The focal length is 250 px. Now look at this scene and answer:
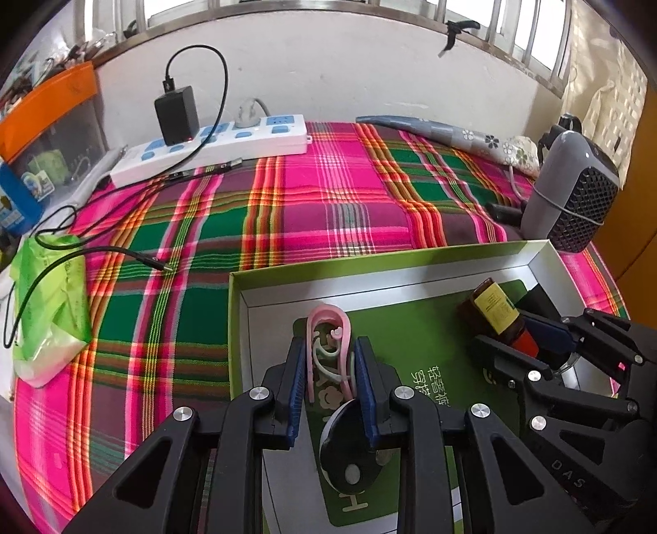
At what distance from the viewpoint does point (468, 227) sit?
0.193 m

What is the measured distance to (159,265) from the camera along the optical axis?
15.0cm

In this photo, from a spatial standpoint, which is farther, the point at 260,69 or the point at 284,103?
the point at 284,103

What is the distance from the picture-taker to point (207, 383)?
0.385ft

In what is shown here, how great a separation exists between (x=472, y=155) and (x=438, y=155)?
0.078 metres

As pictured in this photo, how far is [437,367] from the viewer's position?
128 millimetres

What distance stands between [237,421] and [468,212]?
236 mm

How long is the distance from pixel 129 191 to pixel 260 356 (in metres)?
0.265

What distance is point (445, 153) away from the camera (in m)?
0.294

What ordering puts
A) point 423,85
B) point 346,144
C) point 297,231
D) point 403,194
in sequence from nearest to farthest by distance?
point 297,231 → point 403,194 → point 346,144 → point 423,85

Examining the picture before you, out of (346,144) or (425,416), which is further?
(346,144)

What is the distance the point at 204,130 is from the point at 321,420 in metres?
0.332

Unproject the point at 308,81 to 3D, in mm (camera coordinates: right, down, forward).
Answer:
(-34, -354, 351)

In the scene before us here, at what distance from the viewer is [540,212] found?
0.164 m

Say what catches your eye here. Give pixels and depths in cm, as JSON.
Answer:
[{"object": "dark round disc", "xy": [349, 456], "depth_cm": 8.0}, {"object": "pink clip", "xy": [329, 329], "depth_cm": 13.0}]

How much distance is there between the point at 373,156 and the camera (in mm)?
265

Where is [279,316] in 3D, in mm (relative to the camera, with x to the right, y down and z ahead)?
(-27, 21, 141)

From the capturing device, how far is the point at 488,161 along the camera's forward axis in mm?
300
